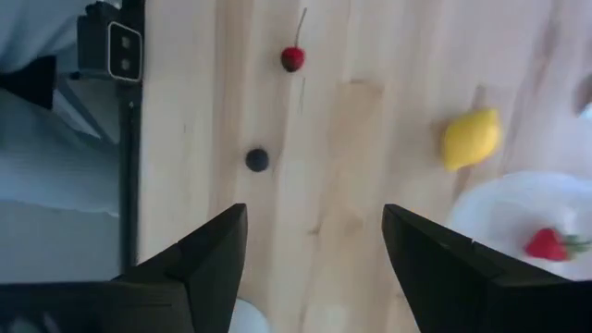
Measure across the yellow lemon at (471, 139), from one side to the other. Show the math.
True size: about 4.4 cm
Edge pixels: (463, 114), (479, 161)
Apparent size = sqrt((479 - 463)^2 + (161 - 114)^2) = 50 px
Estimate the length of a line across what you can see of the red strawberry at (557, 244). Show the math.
True size: about 2.7 cm
Edge pixels: (552, 260), (561, 234)
Apparent size = sqrt((561 - 552)^2 + (260 - 234)^2) = 28 px
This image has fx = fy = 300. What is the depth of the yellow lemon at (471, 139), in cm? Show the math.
Distance from the camera = focal length * true size / apparent size = 300 * 4.4 / 50 = 26.4 cm
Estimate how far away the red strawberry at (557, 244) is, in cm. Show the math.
Distance from the camera = focal length * true size / apparent size = 300 * 2.7 / 28 = 28.9 cm
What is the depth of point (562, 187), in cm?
30.5
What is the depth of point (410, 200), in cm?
30.8
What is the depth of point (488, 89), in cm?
29.0
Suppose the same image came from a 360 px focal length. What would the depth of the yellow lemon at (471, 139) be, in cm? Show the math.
Distance from the camera = focal length * true size / apparent size = 360 * 4.4 / 50 = 31.7 cm
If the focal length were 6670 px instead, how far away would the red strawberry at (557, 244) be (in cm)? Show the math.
Distance from the camera = focal length * true size / apparent size = 6670 * 2.7 / 28 = 643.2 cm
